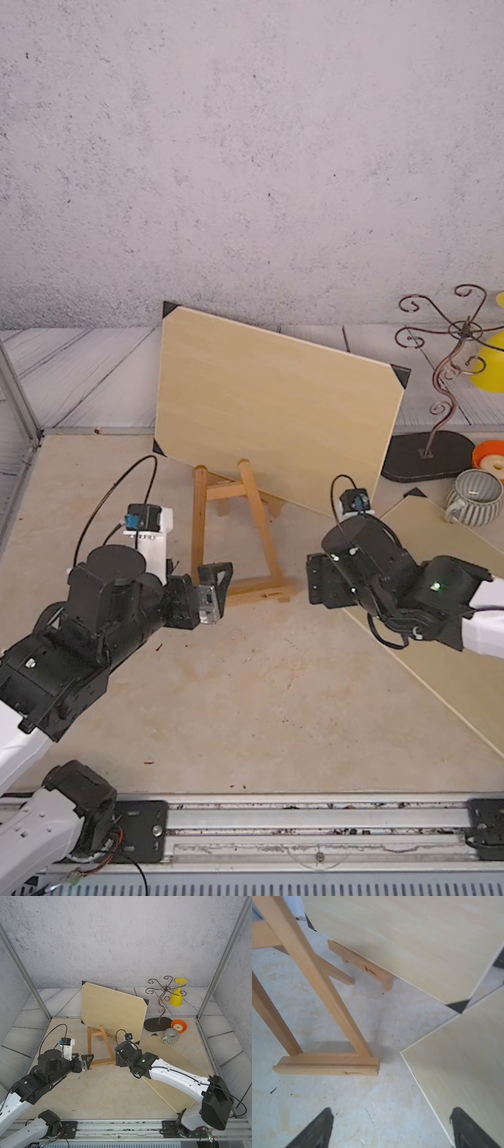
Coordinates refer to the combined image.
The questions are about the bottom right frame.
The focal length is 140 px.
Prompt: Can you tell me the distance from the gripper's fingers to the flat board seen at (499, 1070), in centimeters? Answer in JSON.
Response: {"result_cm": 24.6}

